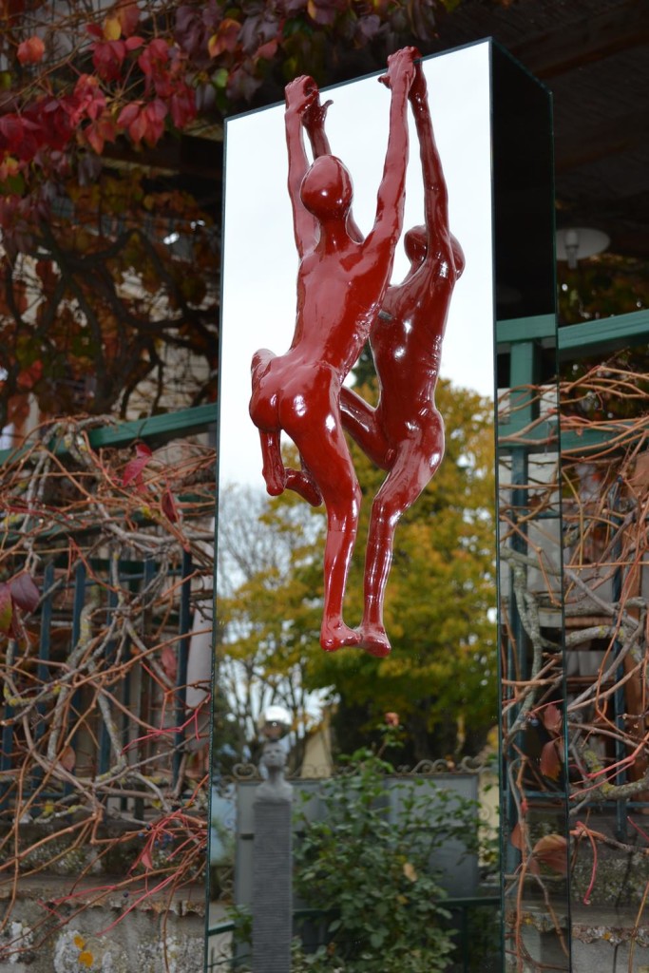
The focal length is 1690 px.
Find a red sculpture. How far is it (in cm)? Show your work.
Location: (342, 334)
Edge pixels: (348, 641), (391, 57)
Span in the image = sqrt((391 - 348)^2 + (641 - 57)^2) = 586 px
Actual span: about 63.0 cm
Depth = focal length * actual span / span in the image = 1690 * 63.0 / 586 = 181.7 cm
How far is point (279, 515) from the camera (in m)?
2.367
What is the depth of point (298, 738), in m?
2.321
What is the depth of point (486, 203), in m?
1.914
